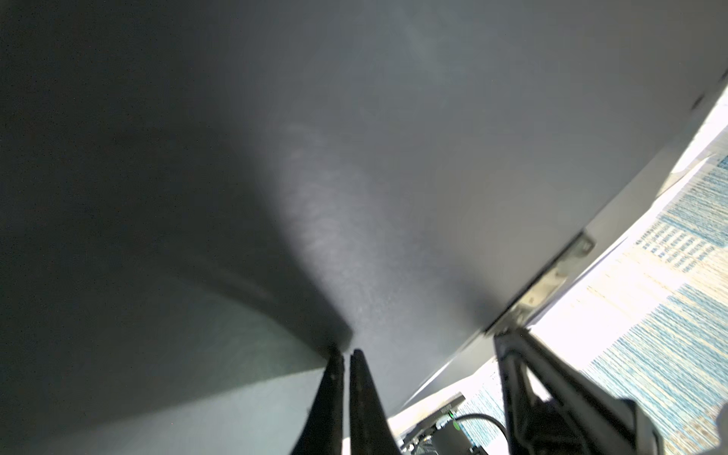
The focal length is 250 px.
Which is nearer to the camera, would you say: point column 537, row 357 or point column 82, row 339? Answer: point column 82, row 339
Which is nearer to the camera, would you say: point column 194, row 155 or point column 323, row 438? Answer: point column 194, row 155
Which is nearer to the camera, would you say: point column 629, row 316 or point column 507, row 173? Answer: point column 507, row 173
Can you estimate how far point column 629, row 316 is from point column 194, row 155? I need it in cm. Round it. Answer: 86 centimeters
